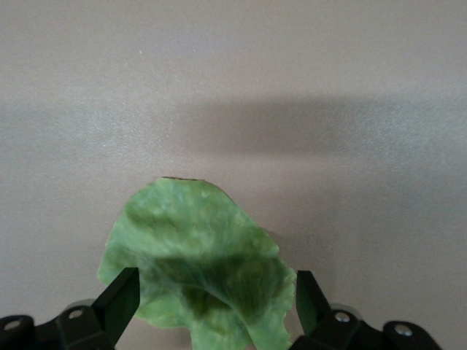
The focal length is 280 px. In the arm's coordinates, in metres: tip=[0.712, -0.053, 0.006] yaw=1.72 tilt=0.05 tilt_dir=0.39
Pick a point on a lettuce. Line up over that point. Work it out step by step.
Lettuce: at (198, 266)
Where the gripper would land: (218, 285)
Gap right in the picture ≈ -0.010 m
Gap up in the picture ≈ 0.015 m
Picture right, in the arm's axes = (cos(yaw), sin(yaw)) = (cos(1.72), sin(1.72)) = (-0.149, 0.989)
Picture up, in the arm's axes = (-sin(yaw), cos(yaw)) = (-0.989, -0.149)
Move = gap right × picture right + gap up × picture up = -0.010 × (-0.149, 0.989) + 0.015 × (-0.989, -0.149) = (-0.013, -0.012) m
Goal = tip + move = (0.712, -0.053) + (-0.013, -0.012) = (0.699, -0.065) m
Distance to move = √((-0.013)² + (-0.012)²) = 0.018 m
Lined up to begin with (within 0.02 m)? 0.018 < 0.02, so yes
